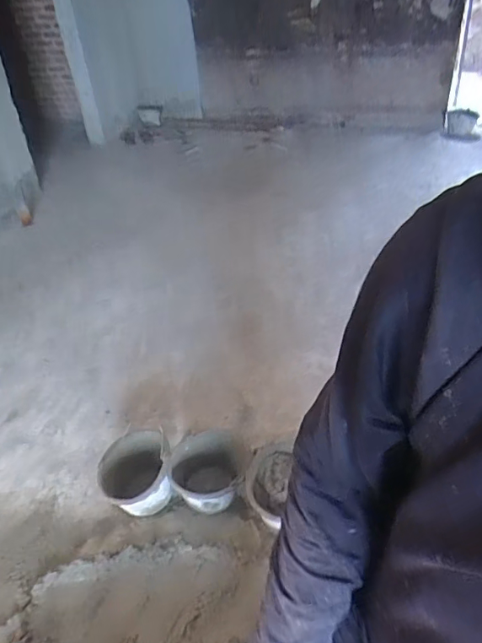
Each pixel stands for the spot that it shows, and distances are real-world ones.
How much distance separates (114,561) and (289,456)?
58.6 centimetres

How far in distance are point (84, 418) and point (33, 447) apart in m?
0.202

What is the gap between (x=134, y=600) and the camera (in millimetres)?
1316

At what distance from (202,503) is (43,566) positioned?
51.0 centimetres

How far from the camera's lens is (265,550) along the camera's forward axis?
1397mm

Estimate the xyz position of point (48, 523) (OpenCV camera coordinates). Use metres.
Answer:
(-0.604, 0.633, 1.538)

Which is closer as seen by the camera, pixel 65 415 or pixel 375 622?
pixel 375 622

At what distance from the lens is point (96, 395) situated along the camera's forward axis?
1959 mm

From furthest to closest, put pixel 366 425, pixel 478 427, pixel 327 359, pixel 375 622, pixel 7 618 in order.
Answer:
pixel 327 359 → pixel 7 618 → pixel 375 622 → pixel 366 425 → pixel 478 427

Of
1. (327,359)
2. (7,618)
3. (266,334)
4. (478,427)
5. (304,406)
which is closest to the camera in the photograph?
(478,427)

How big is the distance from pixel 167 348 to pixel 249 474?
2.718ft

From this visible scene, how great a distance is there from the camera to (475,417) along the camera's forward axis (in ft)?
0.679

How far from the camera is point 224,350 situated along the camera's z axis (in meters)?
2.144

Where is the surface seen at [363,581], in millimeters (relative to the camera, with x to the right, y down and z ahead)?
(109, 232, 437)

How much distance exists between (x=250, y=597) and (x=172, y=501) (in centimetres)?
37.8

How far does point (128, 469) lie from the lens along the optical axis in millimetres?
1447

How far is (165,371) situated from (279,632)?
167.9 cm

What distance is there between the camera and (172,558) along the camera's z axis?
1.407 meters

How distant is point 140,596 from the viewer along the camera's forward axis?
132.6 centimetres

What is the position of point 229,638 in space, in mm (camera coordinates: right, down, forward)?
(-28, 775, 1201)

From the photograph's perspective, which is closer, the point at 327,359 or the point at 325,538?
the point at 325,538

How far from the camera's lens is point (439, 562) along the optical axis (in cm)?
23.6

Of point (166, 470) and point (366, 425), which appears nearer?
point (366, 425)
